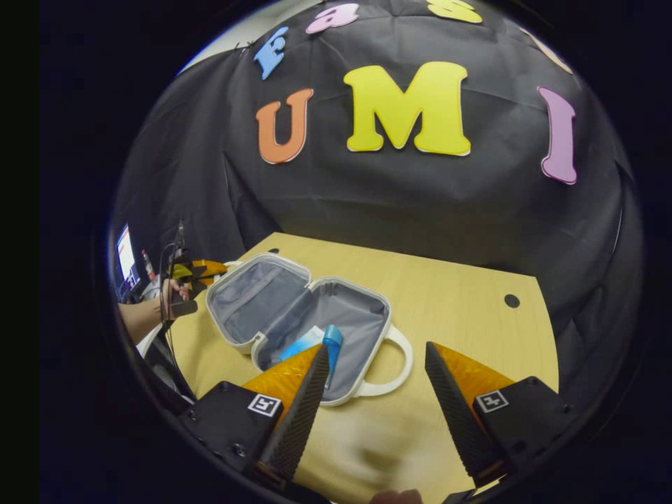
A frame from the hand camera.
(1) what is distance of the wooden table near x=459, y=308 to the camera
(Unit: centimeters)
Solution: approx. 48.3 centimeters
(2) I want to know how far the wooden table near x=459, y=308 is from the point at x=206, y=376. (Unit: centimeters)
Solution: approx. 62.8 centimeters
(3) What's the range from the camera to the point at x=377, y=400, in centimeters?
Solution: approx. 32.1 centimeters
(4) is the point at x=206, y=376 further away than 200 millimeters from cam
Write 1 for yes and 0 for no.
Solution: 1
